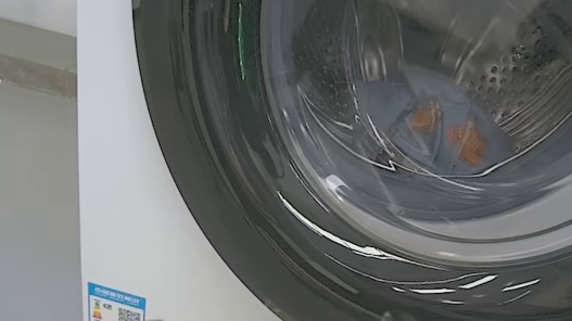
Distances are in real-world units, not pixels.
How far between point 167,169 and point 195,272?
11.4 cm

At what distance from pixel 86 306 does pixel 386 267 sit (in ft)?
1.115

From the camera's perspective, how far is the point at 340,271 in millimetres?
448

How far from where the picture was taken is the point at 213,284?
0.523 metres

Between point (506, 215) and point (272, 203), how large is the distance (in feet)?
0.674

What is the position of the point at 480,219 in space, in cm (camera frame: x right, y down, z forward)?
(16.8, 5.2, 45.8)

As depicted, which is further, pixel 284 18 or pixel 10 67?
pixel 10 67

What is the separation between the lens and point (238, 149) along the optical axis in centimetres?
43.3

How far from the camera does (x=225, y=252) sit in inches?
17.74

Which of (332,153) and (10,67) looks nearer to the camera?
(332,153)

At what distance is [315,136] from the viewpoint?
0.461 metres

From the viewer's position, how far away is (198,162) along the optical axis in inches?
17.11

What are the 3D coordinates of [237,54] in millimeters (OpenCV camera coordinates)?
(-38, -79, 419)

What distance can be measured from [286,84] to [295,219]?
4.40 inches

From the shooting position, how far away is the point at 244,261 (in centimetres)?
45.1

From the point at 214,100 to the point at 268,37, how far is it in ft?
0.209

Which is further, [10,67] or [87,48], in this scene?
[10,67]

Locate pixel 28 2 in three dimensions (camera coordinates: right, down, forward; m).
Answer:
(-0.605, -0.367, 1.295)

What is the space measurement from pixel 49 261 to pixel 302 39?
532 mm

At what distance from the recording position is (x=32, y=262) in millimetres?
741

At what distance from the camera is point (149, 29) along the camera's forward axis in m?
0.400
